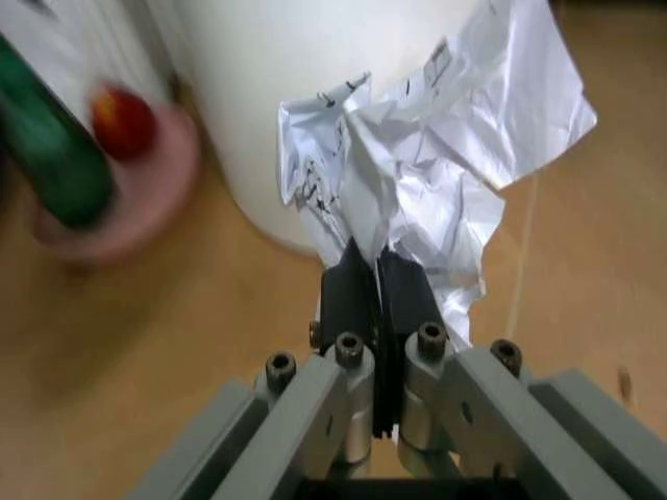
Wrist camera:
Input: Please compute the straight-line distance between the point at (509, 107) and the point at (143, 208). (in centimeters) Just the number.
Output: 43.3
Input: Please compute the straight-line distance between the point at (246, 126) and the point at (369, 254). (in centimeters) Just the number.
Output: 21.1
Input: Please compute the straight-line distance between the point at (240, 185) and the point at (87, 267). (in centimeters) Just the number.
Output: 22.6
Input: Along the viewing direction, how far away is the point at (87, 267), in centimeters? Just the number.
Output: 42.3
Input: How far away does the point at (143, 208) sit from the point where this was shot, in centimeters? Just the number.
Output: 43.0
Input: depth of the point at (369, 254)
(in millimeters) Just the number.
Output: 125
